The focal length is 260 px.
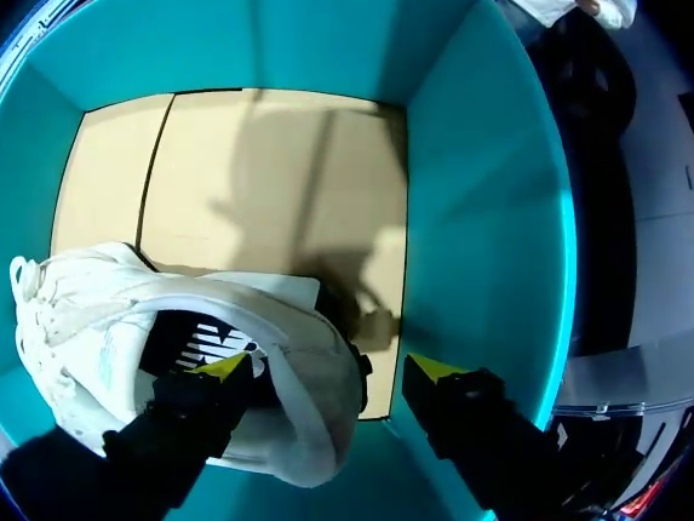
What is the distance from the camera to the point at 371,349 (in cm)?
18.4

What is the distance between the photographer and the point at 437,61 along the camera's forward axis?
0.440 ft

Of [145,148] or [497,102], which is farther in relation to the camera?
[145,148]

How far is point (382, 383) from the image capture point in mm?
184

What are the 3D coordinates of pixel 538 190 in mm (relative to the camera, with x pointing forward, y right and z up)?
(72, 70, 26)

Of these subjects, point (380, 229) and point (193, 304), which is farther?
point (380, 229)

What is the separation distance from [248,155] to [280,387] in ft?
0.553

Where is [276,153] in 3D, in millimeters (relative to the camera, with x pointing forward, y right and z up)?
(178, -53, 82)

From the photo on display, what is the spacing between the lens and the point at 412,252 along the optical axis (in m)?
0.182

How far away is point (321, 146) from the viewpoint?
18.4 cm

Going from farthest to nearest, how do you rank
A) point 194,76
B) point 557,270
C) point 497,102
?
point 194,76 > point 497,102 > point 557,270

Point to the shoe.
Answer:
(108, 303)

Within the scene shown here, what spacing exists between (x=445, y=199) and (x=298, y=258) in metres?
0.105

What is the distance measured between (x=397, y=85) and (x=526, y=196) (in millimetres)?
150

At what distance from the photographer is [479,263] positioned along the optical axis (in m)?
0.108

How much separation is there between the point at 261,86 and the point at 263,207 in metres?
0.110

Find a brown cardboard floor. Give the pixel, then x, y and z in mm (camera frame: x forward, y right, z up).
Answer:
(265, 181), at (175, -59, 58)

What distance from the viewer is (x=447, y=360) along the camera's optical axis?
0.124 metres

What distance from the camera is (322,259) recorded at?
18.1 cm
